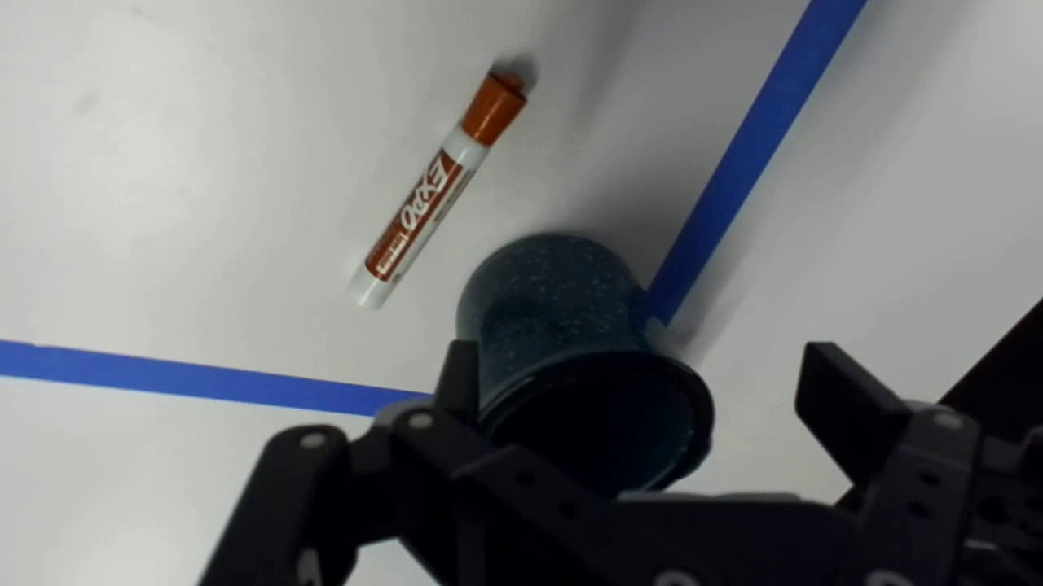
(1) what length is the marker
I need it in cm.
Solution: Somewhere around 12.5 centimetres.
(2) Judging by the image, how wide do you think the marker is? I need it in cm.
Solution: The marker: about 1.8 centimetres.
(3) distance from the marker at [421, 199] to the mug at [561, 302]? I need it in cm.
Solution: approx 7.3 centimetres
